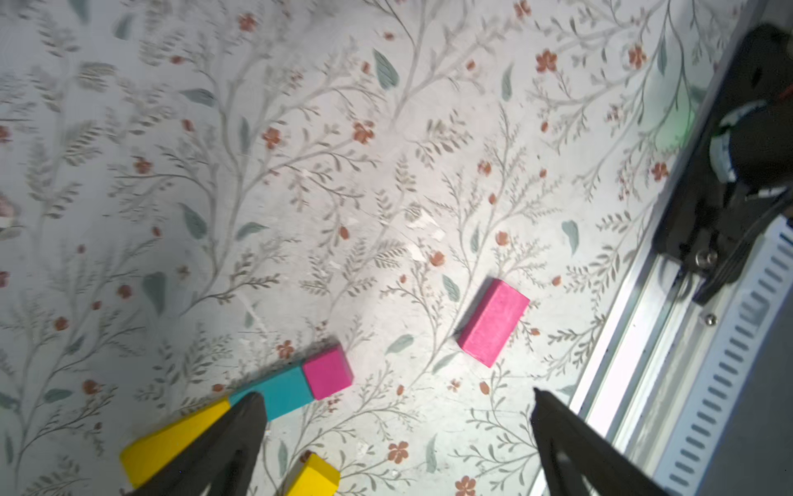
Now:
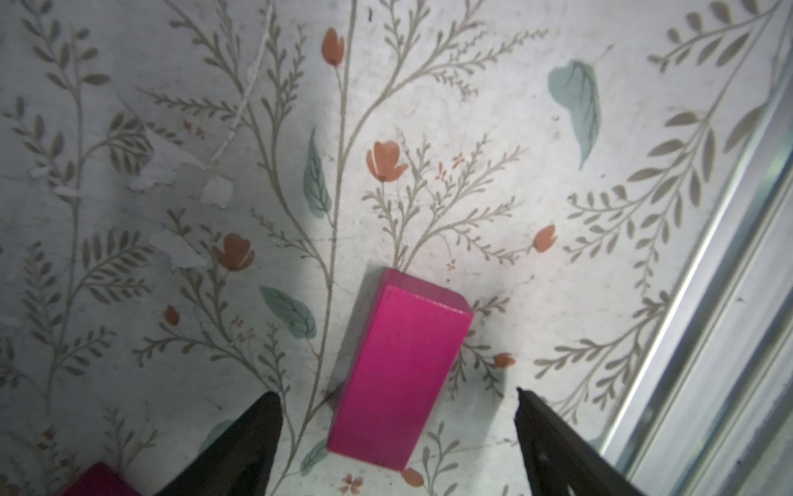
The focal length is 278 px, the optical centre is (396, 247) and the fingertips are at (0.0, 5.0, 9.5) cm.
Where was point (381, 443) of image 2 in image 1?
[482, 352]
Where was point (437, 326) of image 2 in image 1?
[511, 306]
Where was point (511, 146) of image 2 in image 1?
[547, 243]
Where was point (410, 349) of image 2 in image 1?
[499, 314]
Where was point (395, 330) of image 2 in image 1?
[495, 303]
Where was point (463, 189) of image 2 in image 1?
[528, 254]
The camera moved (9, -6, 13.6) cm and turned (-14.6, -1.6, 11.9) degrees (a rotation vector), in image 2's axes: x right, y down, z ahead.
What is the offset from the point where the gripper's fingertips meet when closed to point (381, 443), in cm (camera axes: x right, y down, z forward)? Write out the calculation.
In image 1: (482, 352)
Lens distortion: small
With the camera's turn undone = (482, 352) rotated by (14.6, 1.6, -11.9) degrees = (498, 258)
Shift in y = 258 - 443 = -185 px
Pixels from centre = 258 - 247 = 11 px
Depth = (focal length * move down - pixels from centre * move ahead) / shift = (278 * (-6) - 11 * 13.6) / (-185) = (-1668 - 149.6) / (-185) = -1817.6 / (-185) = 9.8 cm
Right of the camera ~ -0.5 cm
Down from the camera ~ 6.5 cm
Offset = (right, down, depth) - fingertips = (-0.5, 6.5, 9.8) - (0.0, 5.0, 9.5) = (-0.5, 1.5, 0.3) cm
Between the fingers? maybe
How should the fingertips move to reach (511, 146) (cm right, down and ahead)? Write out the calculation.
In image 1: (547, 243)
Lens distortion: small
With the camera's turn undone = (547, 243) rotated by (14.6, 1.6, -11.9) degrees = (553, 135)
Shift in x = 553 - 511 = 42 px
Pixels from centre = 553 - 396 = 157 px
Depth = (focal length * move right - pixels from centre * move ahead) / shift = (278 * 9 - 157 * 13.6) / 42 = (2502 - 2135.2) / 42 = 366.8 / 42 = 8.7 cm
Right of the camera ~ 3.7 cm
Down from the camera ~ -2.9 cm
Offset = (right, down, depth) - fingertips = (3.7, -2.9, 8.7) - (0.0, 5.0, 9.5) = (3.7, -7.9, -0.8) cm
Between the fingers? no
